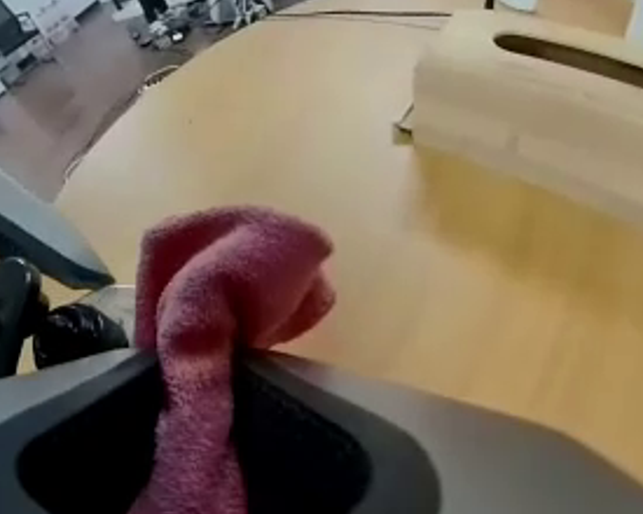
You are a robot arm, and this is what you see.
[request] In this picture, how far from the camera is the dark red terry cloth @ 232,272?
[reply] roughly 9.8 cm
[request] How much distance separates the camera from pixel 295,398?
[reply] roughly 8.2 cm
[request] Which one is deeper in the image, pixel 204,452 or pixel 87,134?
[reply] pixel 87,134
